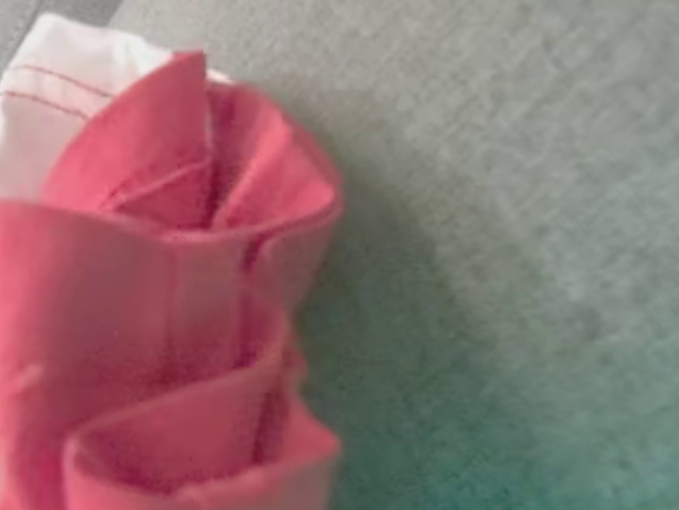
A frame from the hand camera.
Distance from the surface at (544, 0) to the surface at (583, 106)?
0.7 inches.
distance from camera to the surface at (598, 152)?
3.9 inches.
What's the camera depth reading for the surface at (583, 106)?
4.0 inches.
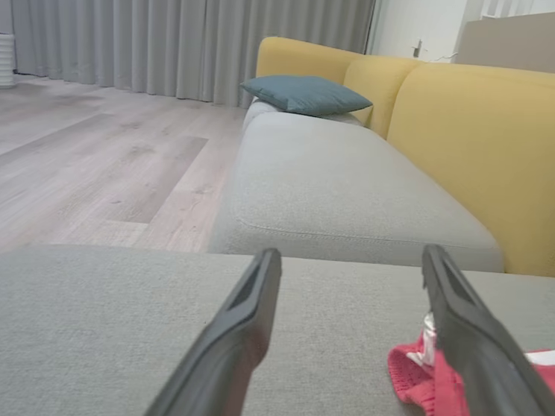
Distance from the surface at (493, 106) to the surface at (379, 367)?
31.6 inches.
distance from camera to the surface at (221, 116)?
124.2 inches.
What's the camera depth reading for the surface at (493, 106)?
32.6 inches.
